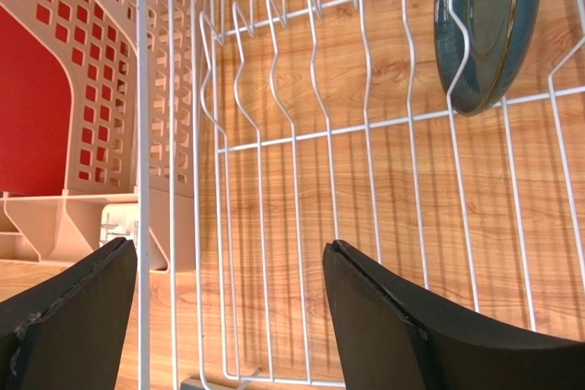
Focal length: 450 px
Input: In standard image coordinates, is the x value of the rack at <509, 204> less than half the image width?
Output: no
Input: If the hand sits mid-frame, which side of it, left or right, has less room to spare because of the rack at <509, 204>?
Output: right
